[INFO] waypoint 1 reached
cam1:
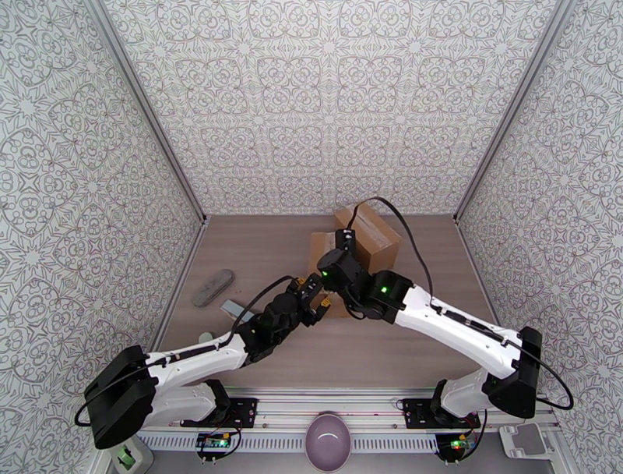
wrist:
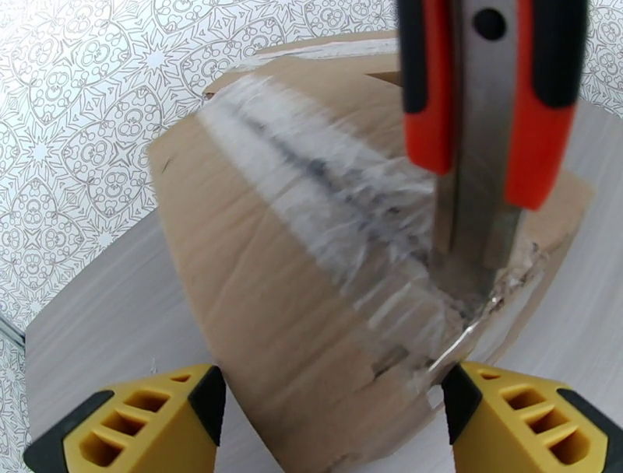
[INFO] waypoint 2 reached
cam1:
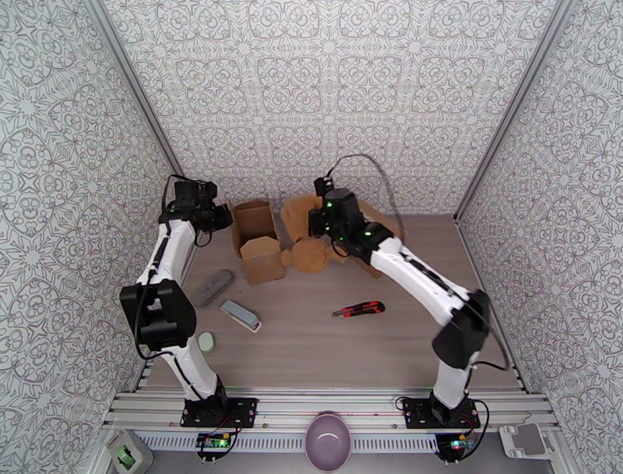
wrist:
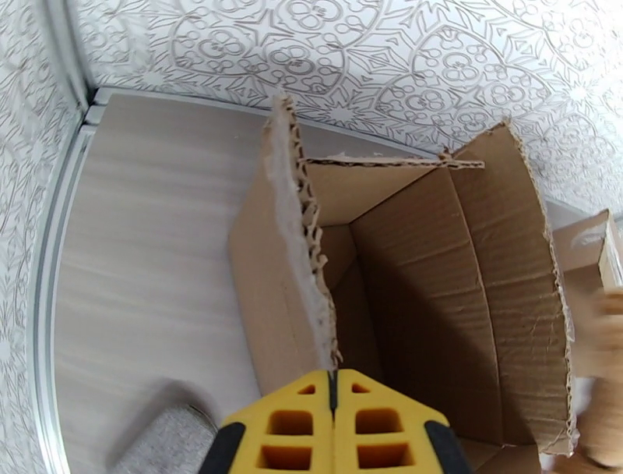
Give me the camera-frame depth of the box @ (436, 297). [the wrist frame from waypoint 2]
Approximately 10.5 in

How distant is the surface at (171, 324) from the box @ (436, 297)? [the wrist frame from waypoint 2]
Approximately 9.5 in

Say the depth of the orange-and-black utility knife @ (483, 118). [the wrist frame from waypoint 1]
Approximately 1.8 in

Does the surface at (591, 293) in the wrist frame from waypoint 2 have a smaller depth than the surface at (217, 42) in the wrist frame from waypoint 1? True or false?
True

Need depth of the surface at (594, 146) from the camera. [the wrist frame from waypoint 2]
Approximately 15.3 in

